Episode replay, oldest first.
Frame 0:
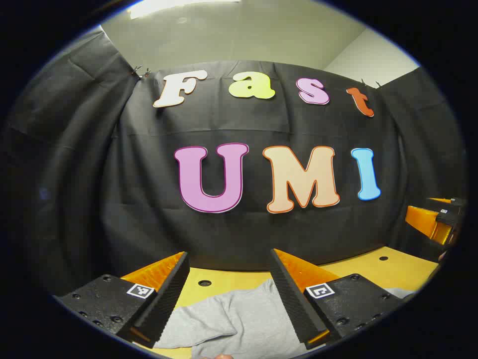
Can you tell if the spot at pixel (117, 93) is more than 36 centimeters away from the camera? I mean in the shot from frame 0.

Yes.

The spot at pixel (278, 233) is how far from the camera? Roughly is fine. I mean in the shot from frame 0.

Approx. 63 centimeters.

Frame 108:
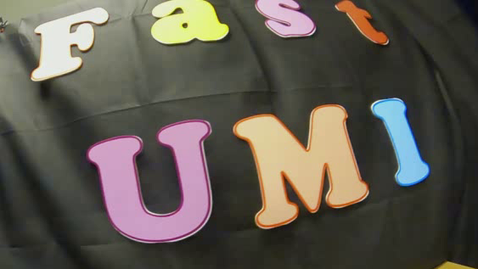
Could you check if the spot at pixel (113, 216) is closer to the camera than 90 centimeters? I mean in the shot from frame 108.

Yes.

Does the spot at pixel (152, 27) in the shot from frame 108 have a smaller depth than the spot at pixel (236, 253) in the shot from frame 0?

No.

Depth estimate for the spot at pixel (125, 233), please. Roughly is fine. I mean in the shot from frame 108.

Approx. 58 centimeters.

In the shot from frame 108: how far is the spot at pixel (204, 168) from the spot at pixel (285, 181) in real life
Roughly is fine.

Approx. 21 centimeters.

